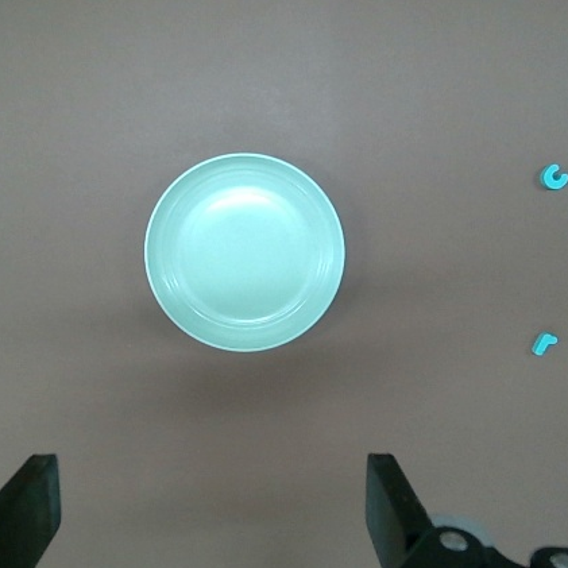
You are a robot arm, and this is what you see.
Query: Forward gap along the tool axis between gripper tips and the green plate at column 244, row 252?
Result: 0.374 meters
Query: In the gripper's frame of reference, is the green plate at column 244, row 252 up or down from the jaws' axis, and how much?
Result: 0.045 meters up
